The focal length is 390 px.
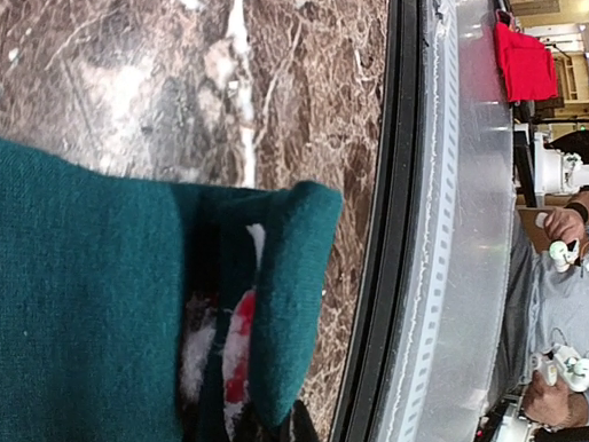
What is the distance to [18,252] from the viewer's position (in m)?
0.058

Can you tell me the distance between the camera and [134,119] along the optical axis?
8.3cm

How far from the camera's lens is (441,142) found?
0.810 feet

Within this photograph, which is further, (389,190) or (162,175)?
(389,190)

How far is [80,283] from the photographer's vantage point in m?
0.068

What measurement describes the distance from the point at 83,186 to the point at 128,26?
40 millimetres

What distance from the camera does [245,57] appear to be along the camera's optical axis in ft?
0.361

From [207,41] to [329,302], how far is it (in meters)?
0.104

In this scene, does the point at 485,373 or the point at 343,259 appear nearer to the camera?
the point at 343,259

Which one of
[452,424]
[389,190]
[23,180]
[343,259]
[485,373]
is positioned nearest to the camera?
[23,180]

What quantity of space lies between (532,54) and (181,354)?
647 mm

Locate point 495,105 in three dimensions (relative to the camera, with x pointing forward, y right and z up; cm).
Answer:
(45.2, 26.3, 14.6)

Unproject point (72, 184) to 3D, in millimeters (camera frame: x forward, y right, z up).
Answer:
(68, -43, 7)

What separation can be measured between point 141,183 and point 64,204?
0.019 meters

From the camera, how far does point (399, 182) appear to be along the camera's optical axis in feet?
0.658

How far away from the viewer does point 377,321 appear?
187mm

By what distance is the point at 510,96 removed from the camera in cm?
53.0

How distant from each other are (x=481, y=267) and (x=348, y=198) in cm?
28.5

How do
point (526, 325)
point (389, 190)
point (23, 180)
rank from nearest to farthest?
point (23, 180) → point (389, 190) → point (526, 325)

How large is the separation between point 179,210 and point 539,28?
4.293 meters

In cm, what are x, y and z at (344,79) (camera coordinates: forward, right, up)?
(15.5, 2.1, 5.8)

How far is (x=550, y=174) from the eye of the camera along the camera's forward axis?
0.808 meters

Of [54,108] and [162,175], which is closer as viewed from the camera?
[54,108]
